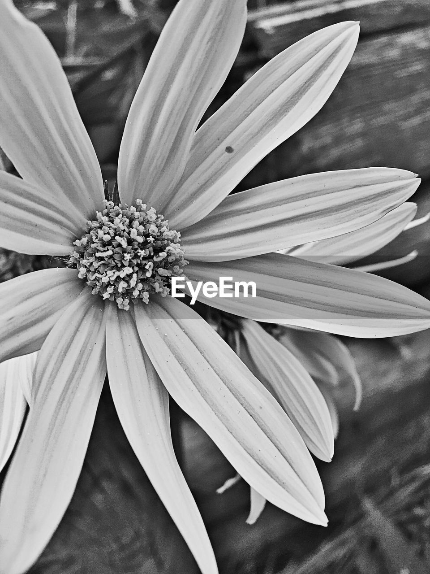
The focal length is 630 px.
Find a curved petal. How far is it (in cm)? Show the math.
Location: (296, 212)
Opposite edges: (181, 241), (419, 180)
Size in pixels = sqrt((419 - 181)^2 + (241 - 180)^2) = 246 px
Actual size: about 3.2 cm
Distance from the camera = focal length * actual size / size in pixels = 630 * 3.2 / 246 = 8.2 cm
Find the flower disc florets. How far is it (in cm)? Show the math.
Location: (128, 254)
Opposite edges: (70, 256), (182, 252)
Size in pixels = sqrt((182 - 70)^2 + (256 - 252)^2) = 112 px
Actual size: about 1.5 cm
Distance from the camera = focal length * actual size / size in pixels = 630 * 1.5 / 112 = 8.4 cm
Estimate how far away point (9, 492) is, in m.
0.072
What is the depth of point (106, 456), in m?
0.094
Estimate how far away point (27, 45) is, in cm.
7.1
